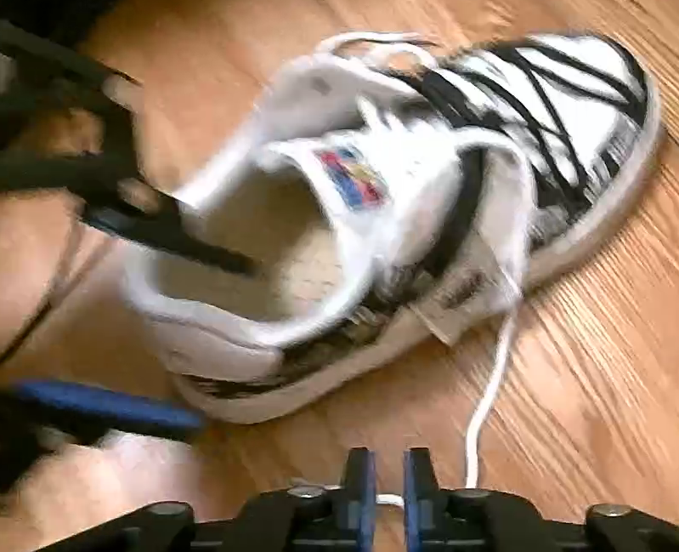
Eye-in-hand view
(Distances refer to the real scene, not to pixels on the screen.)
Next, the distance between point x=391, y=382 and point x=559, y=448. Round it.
9 cm

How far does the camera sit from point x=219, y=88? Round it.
38 cm

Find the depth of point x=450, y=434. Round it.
30 cm

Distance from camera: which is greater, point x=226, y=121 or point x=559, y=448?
Point x=226, y=121

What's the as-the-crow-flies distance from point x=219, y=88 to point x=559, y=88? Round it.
20 cm

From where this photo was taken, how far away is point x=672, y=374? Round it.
29 cm

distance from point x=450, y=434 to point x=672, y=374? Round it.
12 cm

